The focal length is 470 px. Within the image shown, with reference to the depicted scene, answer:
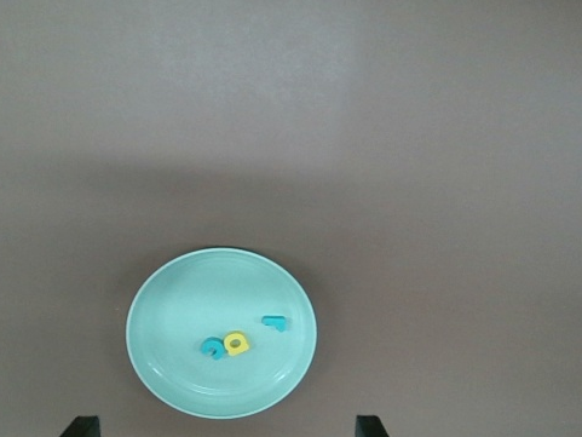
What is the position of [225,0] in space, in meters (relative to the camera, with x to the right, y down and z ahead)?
(-0.060, -0.197, 0.434)

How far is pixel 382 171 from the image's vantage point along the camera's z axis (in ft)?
1.607

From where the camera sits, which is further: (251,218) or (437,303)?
(437,303)

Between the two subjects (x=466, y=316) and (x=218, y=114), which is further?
(x=466, y=316)

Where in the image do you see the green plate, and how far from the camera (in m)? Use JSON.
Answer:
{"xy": [195, 300], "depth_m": 0.490}

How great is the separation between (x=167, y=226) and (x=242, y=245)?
79 mm

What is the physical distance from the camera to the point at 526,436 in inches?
23.31

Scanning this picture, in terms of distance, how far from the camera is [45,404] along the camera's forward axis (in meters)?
0.500

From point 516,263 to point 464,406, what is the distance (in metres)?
0.186

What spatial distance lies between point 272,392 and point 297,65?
342 millimetres

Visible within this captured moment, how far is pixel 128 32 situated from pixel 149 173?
129 mm

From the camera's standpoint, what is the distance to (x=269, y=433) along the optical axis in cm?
54.5

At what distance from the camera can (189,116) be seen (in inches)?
17.80

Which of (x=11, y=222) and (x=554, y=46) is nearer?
(x=11, y=222)

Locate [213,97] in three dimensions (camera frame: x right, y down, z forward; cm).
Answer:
(-7.4, -11.5, 45.1)

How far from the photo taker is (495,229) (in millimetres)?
520

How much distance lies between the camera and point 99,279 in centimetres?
47.6

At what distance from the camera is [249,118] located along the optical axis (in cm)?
46.0
